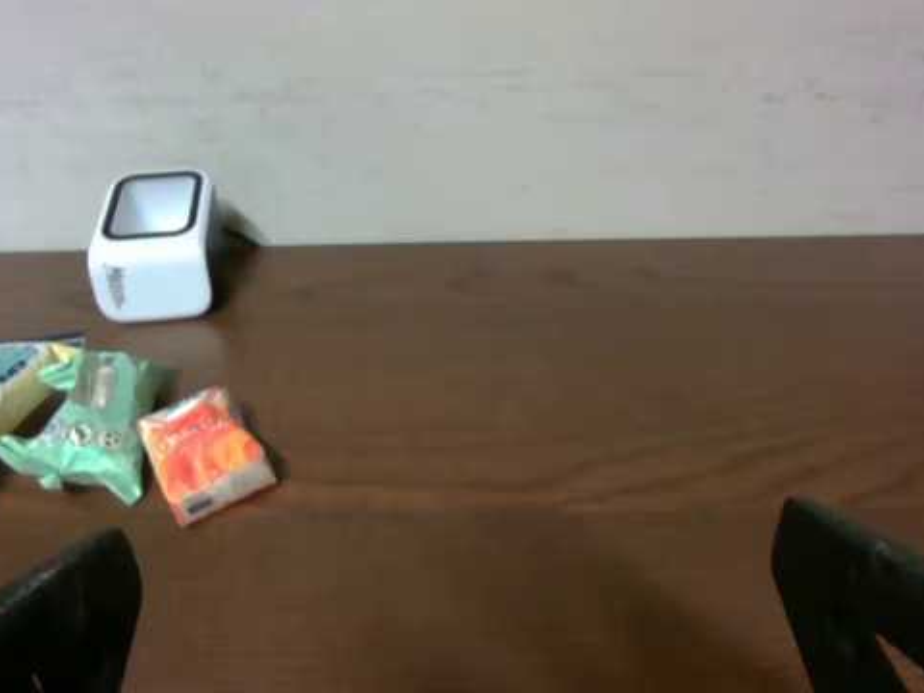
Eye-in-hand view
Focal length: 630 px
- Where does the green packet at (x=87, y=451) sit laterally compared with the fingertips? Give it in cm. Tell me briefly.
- Maybe 18.5 cm to the left.
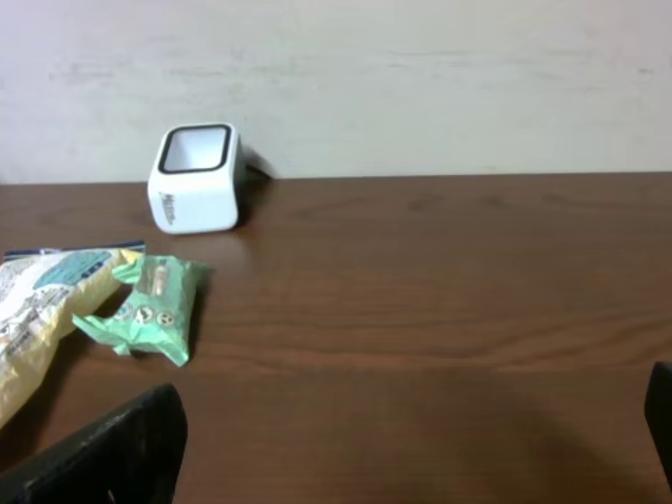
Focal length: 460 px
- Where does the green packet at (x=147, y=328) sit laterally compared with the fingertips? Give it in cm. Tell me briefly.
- Maybe 18.5 cm to the left.
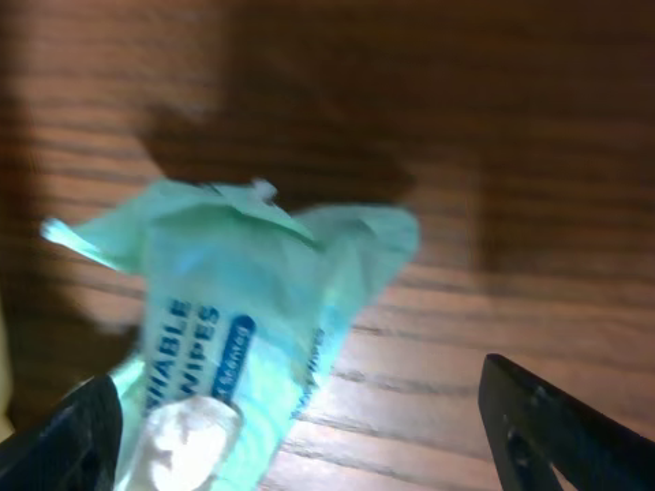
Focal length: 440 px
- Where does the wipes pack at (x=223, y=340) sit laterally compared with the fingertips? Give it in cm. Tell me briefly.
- Maybe 1.3 cm to the left.
